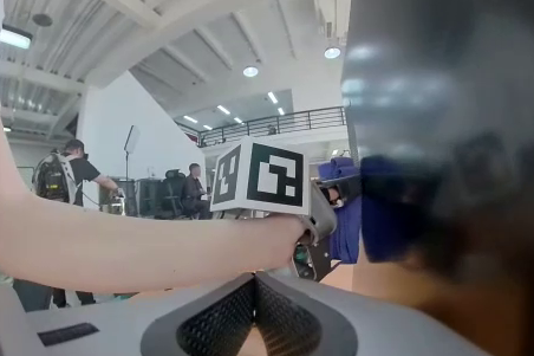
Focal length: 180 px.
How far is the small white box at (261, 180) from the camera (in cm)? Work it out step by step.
Physical size ≈ 6.4 cm
Edges: (260, 209), (263, 139)
Size in the image = sqrt((263 - 260)^2 + (209 - 139)^2) = 70 px
Distance = focal length * physical size / size in the image = 180 * 6.4 / 70 = 16.5 cm
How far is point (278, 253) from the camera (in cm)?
17.2
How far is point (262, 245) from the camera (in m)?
0.16
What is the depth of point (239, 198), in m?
0.15
